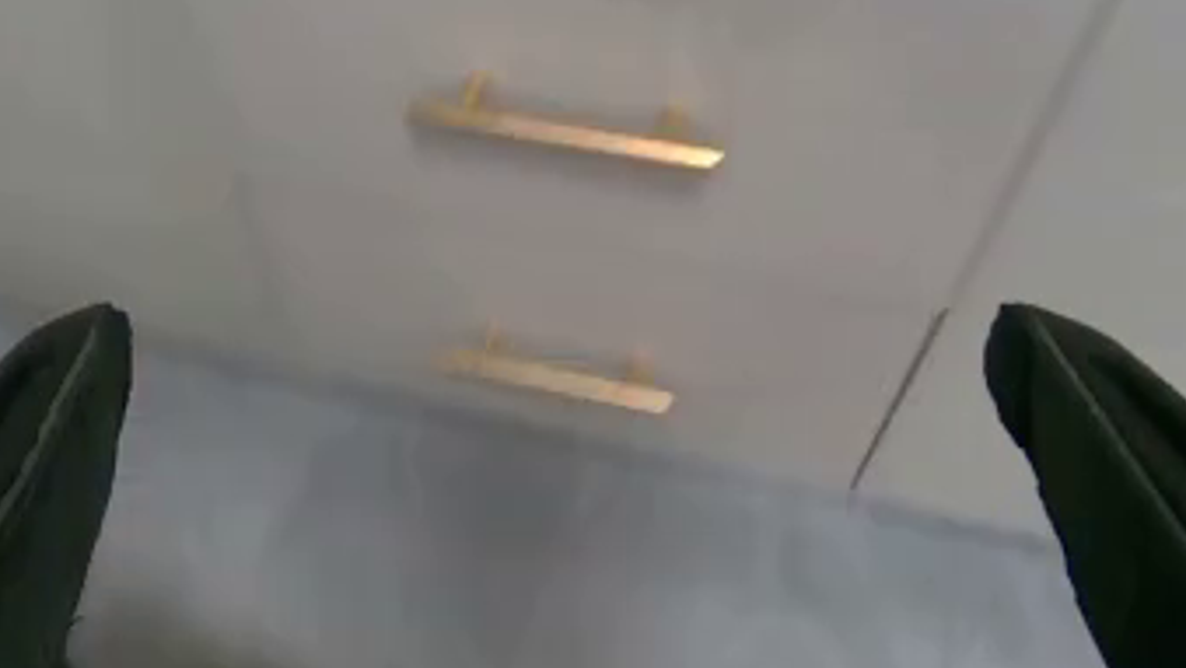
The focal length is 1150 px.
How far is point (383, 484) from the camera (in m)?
0.898
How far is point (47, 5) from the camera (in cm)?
58.7
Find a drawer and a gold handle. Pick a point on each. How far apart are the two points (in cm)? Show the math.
Drawer: at (855, 50), depth ≈ 46.9 cm
Gold handle: at (662, 148), depth ≈ 52.7 cm
Difference across the image ≈ 7.6 cm
Depth difference = 52.7 - 46.9 = 5.8 cm
Distance = √(difference across the image² + depth difference²) = √(7.6² + 5.8²) = 9.6 cm
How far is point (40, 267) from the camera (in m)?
0.829
